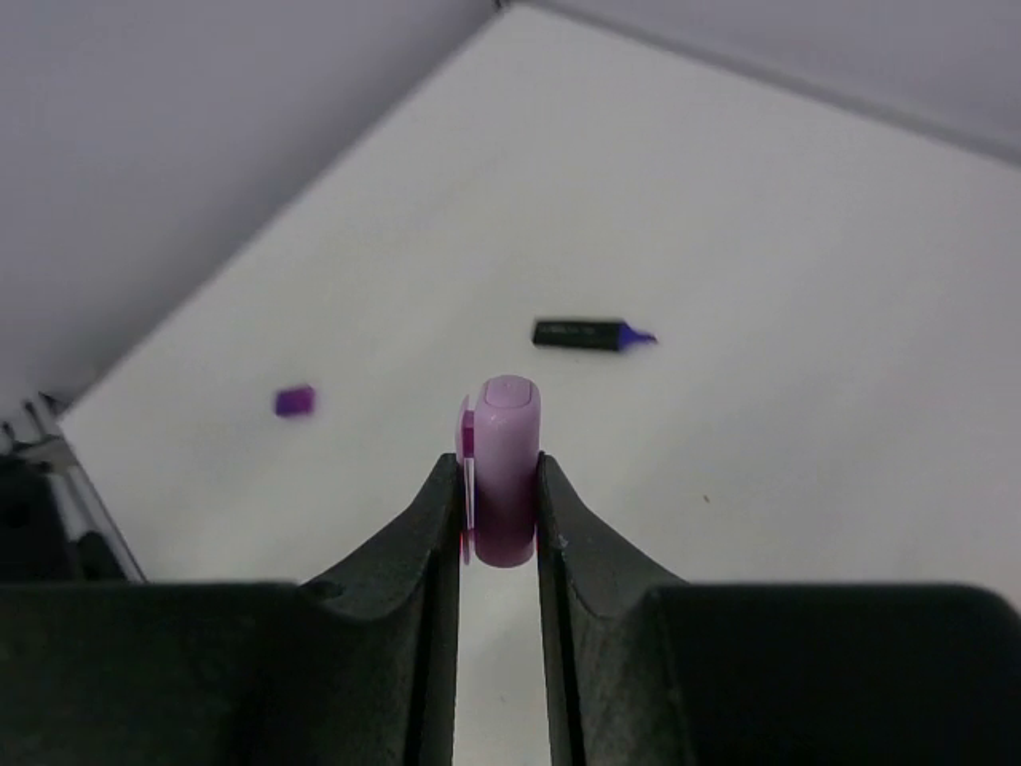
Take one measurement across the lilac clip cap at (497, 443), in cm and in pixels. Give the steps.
True size: about 4.4 cm
Edge pixels: (492, 565), (500, 377)
Apparent size = sqrt((500 - 492)^2 + (565 - 377)^2) = 188 px
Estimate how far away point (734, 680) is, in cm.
3.1
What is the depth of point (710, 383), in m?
0.460
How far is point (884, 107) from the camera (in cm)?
53.2
